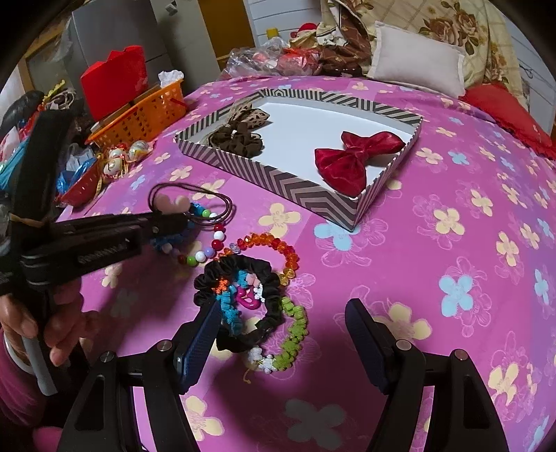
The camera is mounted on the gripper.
**Question:** Need to know the nearer one: the brown scrunchie at x=236, y=139 or the striped box at x=278, y=180.
**Answer:** the striped box

**Question:** How far away does the red bow at x=354, y=156 sit from the point where this was shot?
**Answer:** 20.3 centimetres

**Question:** Estimate the real-world distance between the red bow at x=354, y=156 and the striped box at x=278, y=180.
**Answer:** 8.9 centimetres

**Question:** How far away from the viewer does the black scrunchie at x=243, y=274 sit?
**Answer:** 15.5 centimetres

**Question:** Which is at less depth: the orange basket at x=146, y=111 or point x=309, y=135?
**Answer:** point x=309, y=135

**Question:** For point x=351, y=312 and point x=185, y=314, which is farther from the camera?
**Answer:** point x=185, y=314

**Question:** what depth is point x=195, y=184 at
**Answer:** 26.1 centimetres

**Question:** Estimate depth: point x=249, y=335.
**Answer:** 12.7 centimetres

